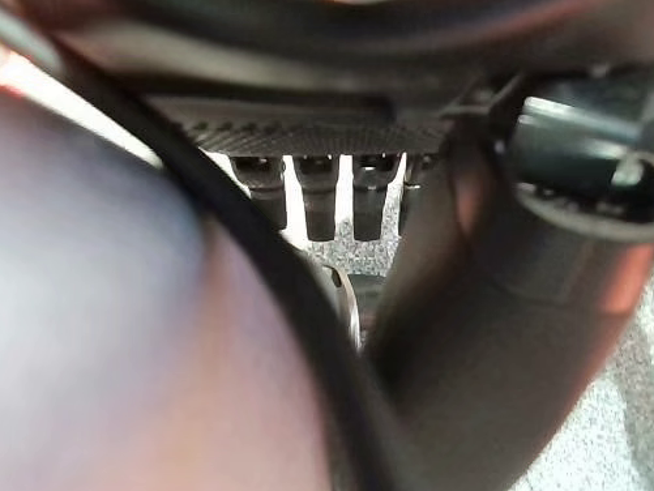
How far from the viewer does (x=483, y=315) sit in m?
0.064

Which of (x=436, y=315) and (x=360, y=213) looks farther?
(x=360, y=213)

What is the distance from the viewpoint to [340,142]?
0.077 metres

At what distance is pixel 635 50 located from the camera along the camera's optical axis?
54 mm

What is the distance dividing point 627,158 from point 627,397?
61.0cm

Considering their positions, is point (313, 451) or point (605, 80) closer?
point (605, 80)

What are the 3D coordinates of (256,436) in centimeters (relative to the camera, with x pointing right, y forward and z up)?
(-1.2, 6.8, -3.4)

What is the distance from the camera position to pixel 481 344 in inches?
2.61

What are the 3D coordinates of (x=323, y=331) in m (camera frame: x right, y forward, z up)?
(-0.001, 0.060, -0.013)

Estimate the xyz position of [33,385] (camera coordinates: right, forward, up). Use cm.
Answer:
(-3.4, 4.5, -1.6)

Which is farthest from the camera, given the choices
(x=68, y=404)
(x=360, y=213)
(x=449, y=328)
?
(x=360, y=213)

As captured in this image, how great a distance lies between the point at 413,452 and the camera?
80mm

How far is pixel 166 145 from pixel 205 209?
0.44 inches

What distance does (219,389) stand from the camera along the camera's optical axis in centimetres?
6.4

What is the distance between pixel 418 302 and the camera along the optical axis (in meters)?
0.072

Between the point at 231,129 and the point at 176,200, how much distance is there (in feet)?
0.062

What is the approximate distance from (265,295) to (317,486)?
0.045m

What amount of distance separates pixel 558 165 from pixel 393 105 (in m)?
0.026

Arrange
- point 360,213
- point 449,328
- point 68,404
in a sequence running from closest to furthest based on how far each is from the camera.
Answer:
point 68,404, point 449,328, point 360,213

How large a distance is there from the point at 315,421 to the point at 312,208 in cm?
9.0

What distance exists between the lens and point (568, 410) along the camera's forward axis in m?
0.072

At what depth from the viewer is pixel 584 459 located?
494 mm
